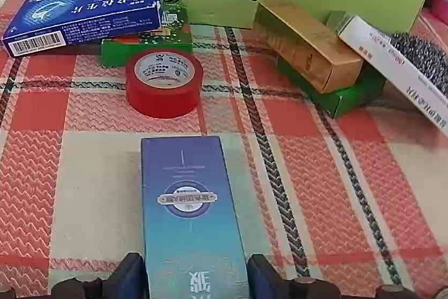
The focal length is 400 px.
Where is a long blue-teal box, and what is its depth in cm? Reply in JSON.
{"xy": [191, 232], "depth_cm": 14.8}
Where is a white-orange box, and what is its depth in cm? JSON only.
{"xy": [405, 77], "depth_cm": 22.6}
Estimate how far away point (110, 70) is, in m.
0.25
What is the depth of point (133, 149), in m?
0.21
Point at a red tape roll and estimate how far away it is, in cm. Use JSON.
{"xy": [164, 77], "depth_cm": 22.8}
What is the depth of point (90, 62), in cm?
25.5
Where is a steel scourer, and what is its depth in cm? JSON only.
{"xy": [426, 61], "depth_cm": 28.2}
